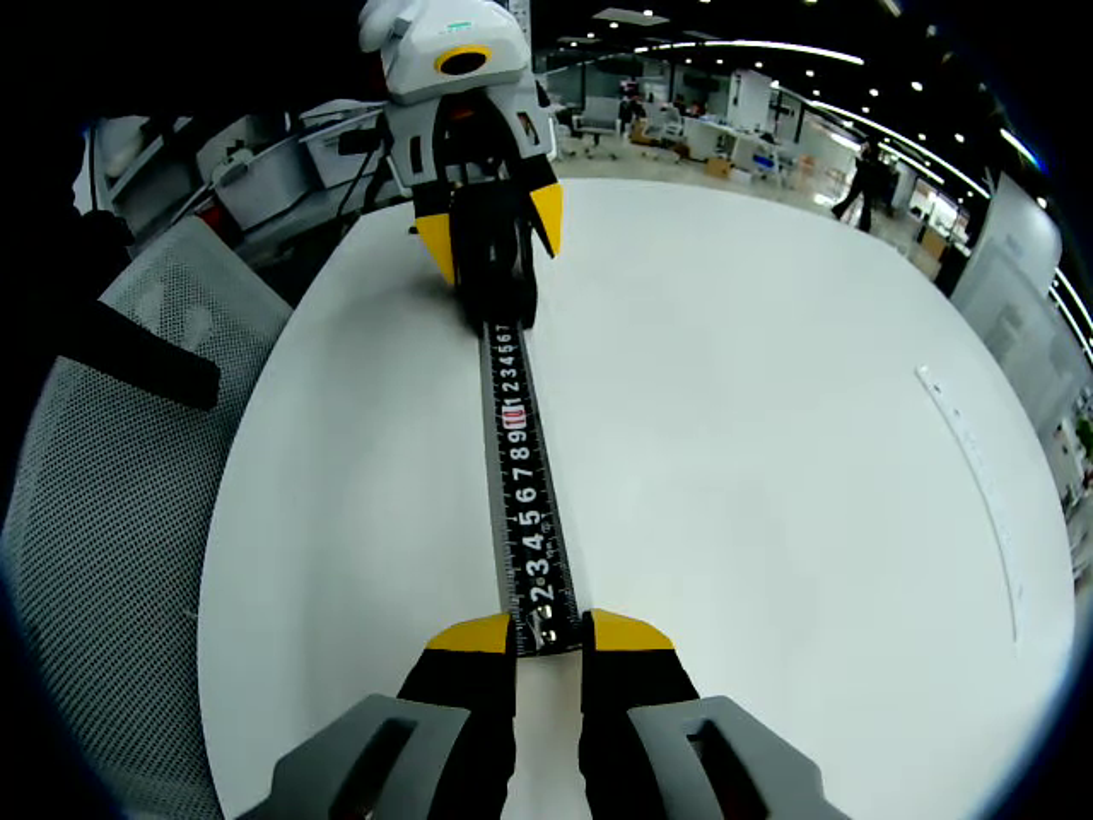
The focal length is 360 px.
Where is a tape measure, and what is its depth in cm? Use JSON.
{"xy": [533, 559], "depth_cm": 12.8}
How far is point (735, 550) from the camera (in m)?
0.139
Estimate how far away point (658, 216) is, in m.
0.336
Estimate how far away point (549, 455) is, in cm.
16.9
